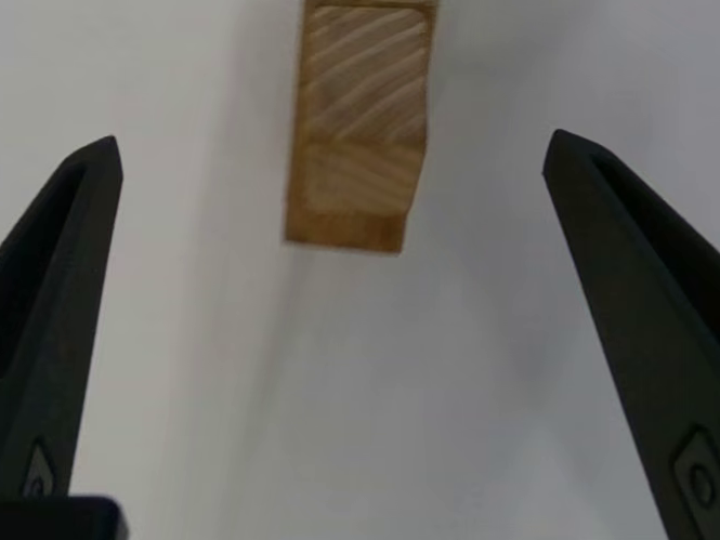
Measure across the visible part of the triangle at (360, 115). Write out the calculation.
Real size ≈ 2.9 cm
Edges: (293, 110), (427, 121)
Size in pixels = √((427 - 293)² + (121 - 110)²) = 134 px
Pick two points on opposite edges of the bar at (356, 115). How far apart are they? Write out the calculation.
Real size ≈ 2.9 cm
Edges: (293, 110), (427, 121)
Size in pixels = √((427 - 293)² + (121 - 110)²) = 134 px
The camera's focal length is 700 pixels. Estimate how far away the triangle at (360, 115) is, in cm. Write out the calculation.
Distance = focal length × real size / size in pixels = 700 × 2.9 / 134 = 15.1 cm
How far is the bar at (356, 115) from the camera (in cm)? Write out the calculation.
Distance = focal length × real size / size in pixels = 700 × 2.9 / 134 = 15.1 cm
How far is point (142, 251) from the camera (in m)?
0.22
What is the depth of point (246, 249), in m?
0.22
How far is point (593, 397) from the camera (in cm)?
22.9
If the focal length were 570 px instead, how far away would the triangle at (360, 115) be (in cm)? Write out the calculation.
Distance = focal length × real size / size in pixels = 570 × 2.9 / 134 = 12.3 cm
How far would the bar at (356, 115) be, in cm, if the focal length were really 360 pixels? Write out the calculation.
Distance = focal length × real size / size in pixels = 360 × 2.9 / 134 = 7.8 cm
